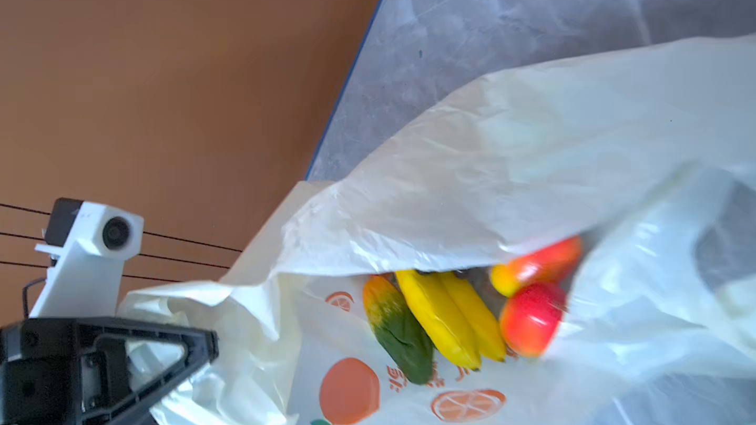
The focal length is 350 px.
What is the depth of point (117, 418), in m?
0.20
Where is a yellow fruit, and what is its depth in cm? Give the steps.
Position in the image: (443, 321)
Endpoints: (424, 328), (457, 307)
Span in the image = sqrt((457 - 424)^2 + (328 - 307)^2) = 39 px
Real span ≈ 3.5 cm
Depth = focal length * real span / span in the image = 350 * 3.5 / 39 = 31.4 cm
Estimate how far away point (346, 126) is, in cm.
55.1
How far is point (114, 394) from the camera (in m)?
0.20
